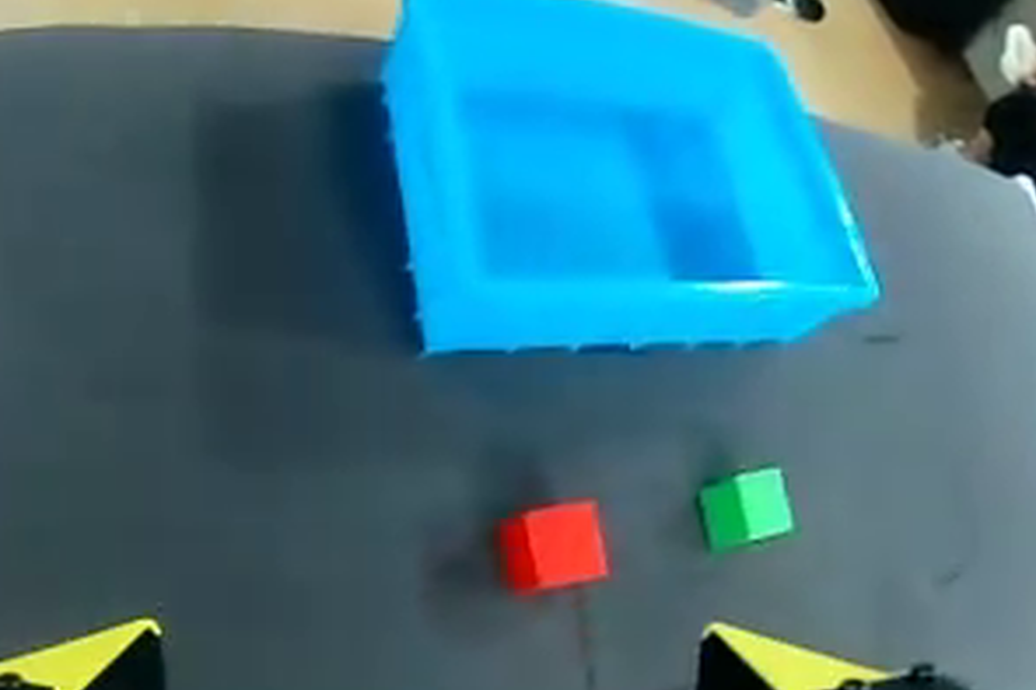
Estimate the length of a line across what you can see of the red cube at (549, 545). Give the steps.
Physical size: about 3.3 cm
Edges: (540, 505), (560, 590)
Size in the image = sqrt((560 - 540)^2 + (590 - 505)^2) = 87 px
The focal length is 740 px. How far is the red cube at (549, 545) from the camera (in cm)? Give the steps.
Distance from the camera = focal length * physical size / size in the image = 740 * 3.3 / 87 = 28.1 cm
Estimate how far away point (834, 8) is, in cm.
201.3
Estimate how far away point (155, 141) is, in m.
0.32
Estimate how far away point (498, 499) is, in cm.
29.9
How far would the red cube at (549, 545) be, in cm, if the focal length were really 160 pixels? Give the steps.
Distance from the camera = focal length * physical size / size in the image = 160 * 3.3 / 87 = 6.1 cm
